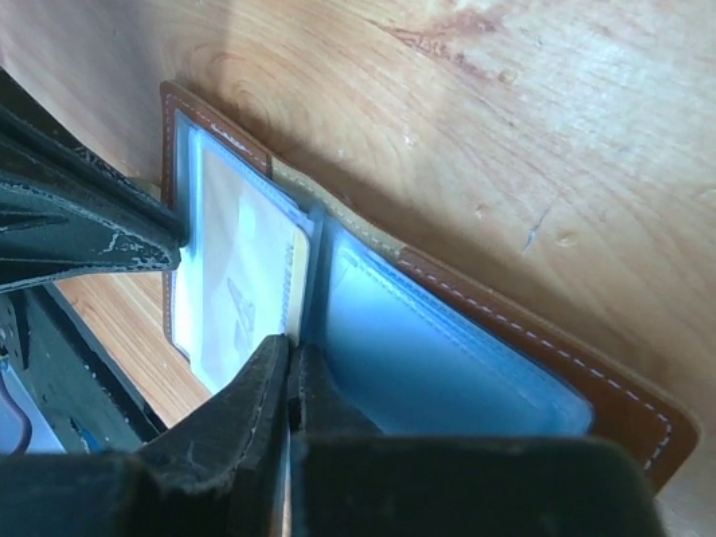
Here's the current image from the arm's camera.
[request] the depth at point (227, 187) in centimeters? Just the number.
[reply] 16
[request] What is the distance between the camera and point (417, 377) in centimeters? Just the number.
[reply] 12
[request] Are the camera and point (488, 320) separated by more than 4 cm? Answer yes or no.
[reply] Yes.
[request] Give me the range from the camera to point (294, 336). In centimeters, please. Just the number.
[reply] 14
[request] Work out how far point (462, 142) is from the camera's viewpoint. In centimeters, please. Just the number.
[reply] 11
